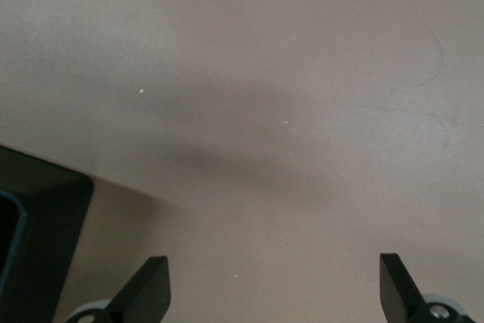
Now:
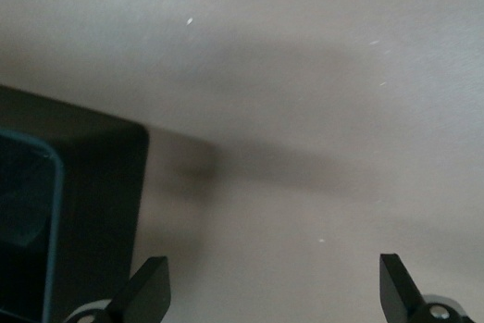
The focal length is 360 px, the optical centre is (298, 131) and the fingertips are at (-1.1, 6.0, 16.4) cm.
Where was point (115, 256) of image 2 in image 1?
[46, 294]
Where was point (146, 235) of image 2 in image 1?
[77, 275]
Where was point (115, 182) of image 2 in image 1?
[60, 227]
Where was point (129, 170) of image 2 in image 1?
[72, 216]
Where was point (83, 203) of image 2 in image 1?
[33, 244]
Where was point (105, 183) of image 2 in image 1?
[53, 227]
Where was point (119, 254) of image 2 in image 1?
[51, 292]
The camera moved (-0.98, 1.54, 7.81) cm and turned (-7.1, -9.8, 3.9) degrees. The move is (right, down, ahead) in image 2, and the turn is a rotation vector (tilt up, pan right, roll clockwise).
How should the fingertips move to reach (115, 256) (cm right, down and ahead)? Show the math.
In image 1: (46, 294)
Lens distortion: small
Without the rotation = (46, 294) rotated by (7.1, 9.8, -3.9) degrees = (146, 243)
Shift in x = 146 - 115 = 31 px
Pixels from centre = 146 - 298 = -152 px
Depth = (focal length · move right - pixels from centre · move ahead) / shift = (360 · (-0.98) - (-152) · 7.81) / 31 = (-352.8 - (-1187.12)) / 31 = 834.32 / 31 = 26.9 cm
Right of the camera ≈ -13.8 cm
Down from the camera ≈ 9.6 cm
From the fingertips = (right, down, depth) - fingertips = (-13.8, 9.6, 26.9) - (-1.1, 6.0, 16.4) = (-12.7, 3.6, 10.5) cm
If I closed now, would that point be between the fingertips? no
